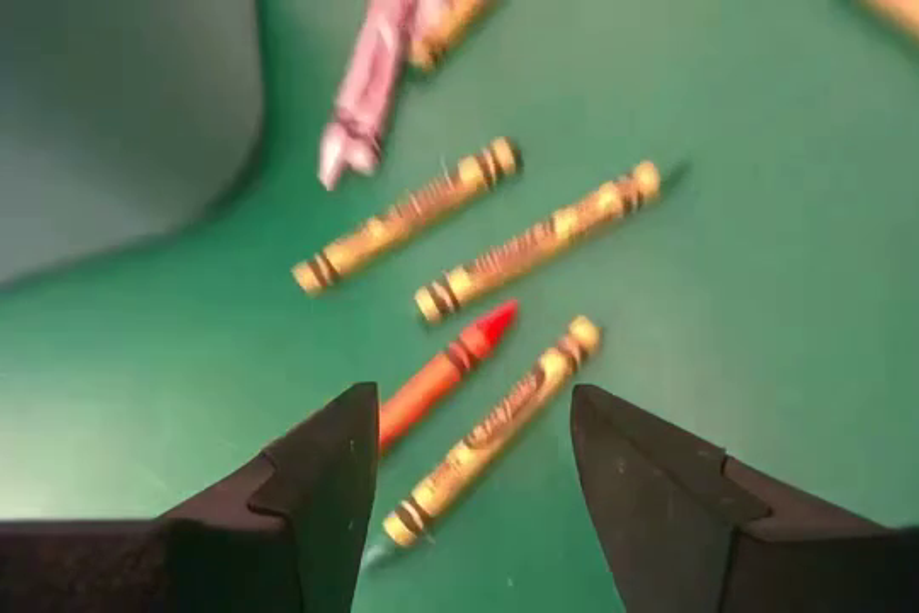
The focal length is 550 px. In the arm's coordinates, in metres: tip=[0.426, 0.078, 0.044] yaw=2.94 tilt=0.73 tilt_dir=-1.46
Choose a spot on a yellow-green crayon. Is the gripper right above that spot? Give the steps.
Yellow-green crayon: at (492, 164)
Spot straight below the gripper: (506, 432)
Gap right in the picture ≈ 0.000 m
Gap up in the picture ≈ 0.081 m
Picture right, in the arm's axes = (cos(yaw), sin(yaw)) = (cos(2.94), sin(2.94)) = (-0.980, 0.200)
Picture up, in the arm's axes = (-sin(yaw), cos(yaw)) = (-0.200, -0.980)
Move = gap right × picture right + gap up × picture up = 0.000 × (-0.980, 0.200) + 0.081 × (-0.200, -0.980) = (-0.016, -0.079) m
Target = tip + move = (0.426, 0.078) + (-0.016, -0.079) = (0.410, -0.001) m
Distance to move = √((-0.016)² + (-0.079)²) = 0.081 m
Lined up (within 0.02 m)? 0.081 ≥ 0.02, so no
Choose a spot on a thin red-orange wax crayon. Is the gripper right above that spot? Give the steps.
Thin red-orange wax crayon: at (453, 363)
Spot straight below the gripper: (506, 432)
Gap right in the picture ≈ -0.014 m
Gap up in the picture ≈ 0.020 m
Picture right, in the arm's axes = (cos(yaw), sin(yaw)) = (cos(2.94), sin(2.94)) = (-0.980, 0.200)
Picture up, in the arm's axes = (-sin(yaw), cos(yaw)) = (-0.200, -0.980)
Move = gap right × picture right + gap up × picture up = -0.014 × (-0.980, 0.200) + 0.020 × (-0.200, -0.980) = (0.010, -0.022) m
Target = tip + move = (0.426, 0.078) + (0.010, -0.022) = (0.436, 0.056) m
Distance to move = √(0.010² + (-0.022)²) = 0.024 m
Lined up (within 0.02 m)? 0.024 ≥ 0.02, so no
